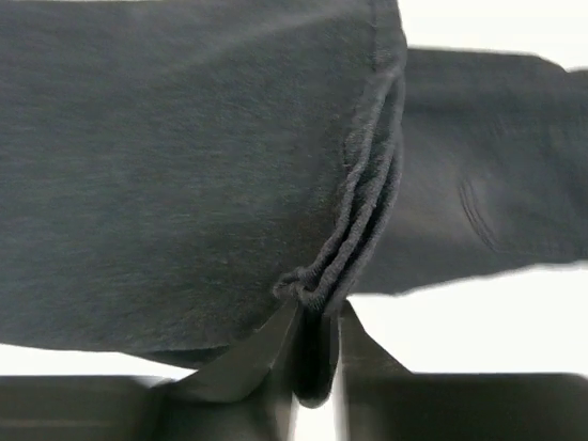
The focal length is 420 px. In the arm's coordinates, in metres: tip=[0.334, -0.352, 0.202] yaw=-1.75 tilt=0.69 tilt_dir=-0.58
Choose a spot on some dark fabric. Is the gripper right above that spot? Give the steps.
Dark fabric: pixel (200, 154)
Spot straight below the gripper: (318, 307)
Error right in the picture ≈ -0.035 m
Error up in the picture ≈ 0.052 m
Picture right, in the arm's axes = (cos(yaw), sin(yaw)) = (cos(-1.75), sin(-1.75)) = (-0.178, -0.984)
Picture up, in the arm's axes = (-sin(yaw), cos(yaw)) = (0.984, -0.178)
Move = error right · picture right + error up · picture up = -0.035 · (-0.178, -0.984) + 0.052 · (0.984, -0.178) = (0.057, 0.025) m
Goal = tip + move = (0.334, -0.352) + (0.057, 0.025) = (0.391, -0.327) m
Distance to move = √(0.057² + 0.025²) = 0.062 m
Lined up (within 0.02 m)? 0.062 ≥ 0.02, so no
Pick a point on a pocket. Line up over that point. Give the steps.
Pocket: pixel (540, 194)
Spot straight below the gripper: (318, 307)
Error right in the picture ≈ 0.227 m
Error up in the picture ≈ 0.020 m
Picture right, in the arm's axes = (cos(yaw), sin(yaw)) = (cos(-1.75), sin(-1.75)) = (-0.178, -0.984)
Picture up, in the arm's axes = (-sin(yaw), cos(yaw)) = (0.984, -0.178)
Move = error right · picture right + error up · picture up = 0.227 · (-0.178, -0.984) + 0.020 · (0.984, -0.178) = (-0.021, -0.227) m
Goal = tip + move = (0.334, -0.352) + (-0.021, -0.227) = (0.313, -0.579) m
Distance to move = √((-0.021)² + (-0.227)²) = 0.228 m
Lined up already (within 0.02 m)? 0.228 ≥ 0.02, so no
